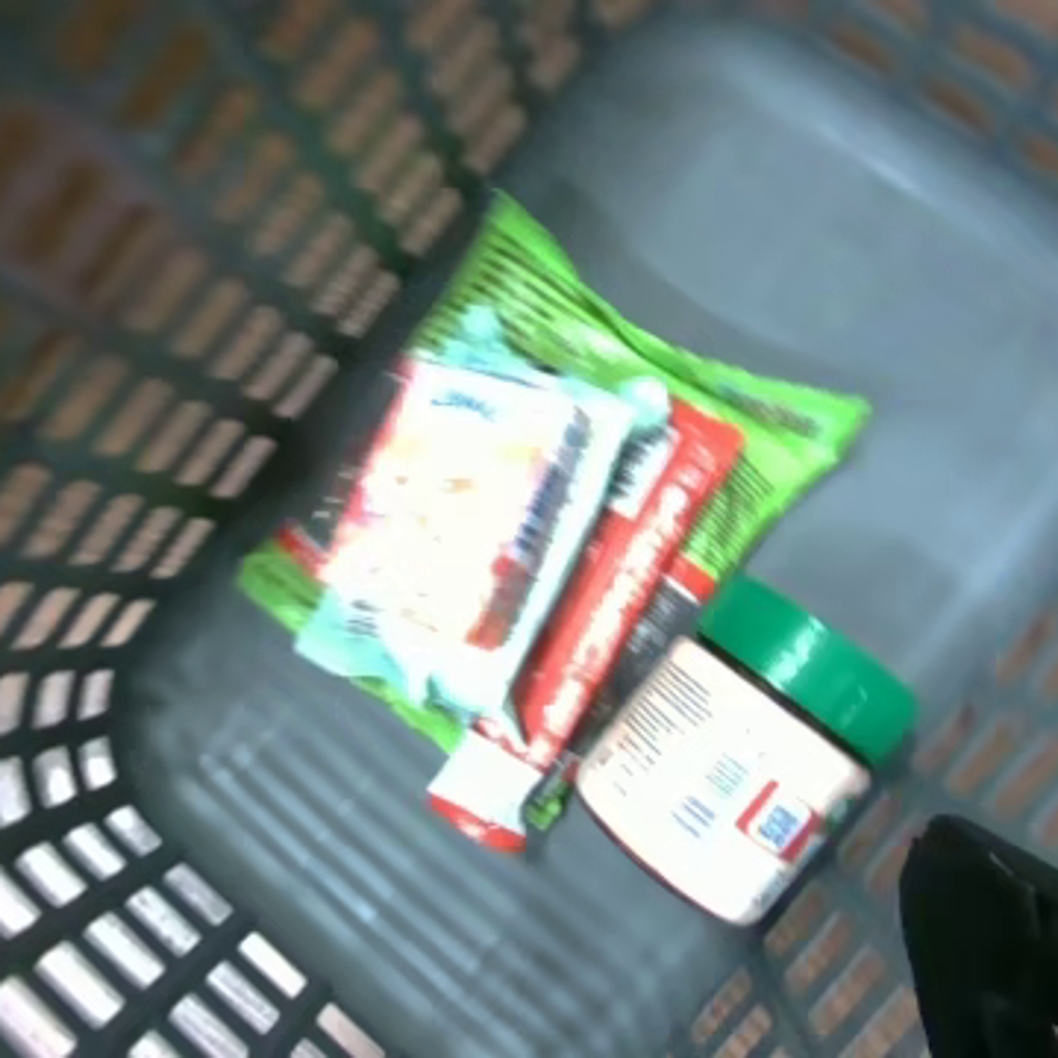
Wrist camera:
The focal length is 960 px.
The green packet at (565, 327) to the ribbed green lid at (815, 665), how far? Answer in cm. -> 13.6
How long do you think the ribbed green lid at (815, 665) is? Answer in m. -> 0.063
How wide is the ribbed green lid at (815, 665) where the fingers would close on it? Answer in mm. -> 22
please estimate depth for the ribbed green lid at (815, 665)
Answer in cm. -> 25.7
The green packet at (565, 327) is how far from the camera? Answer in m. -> 0.322
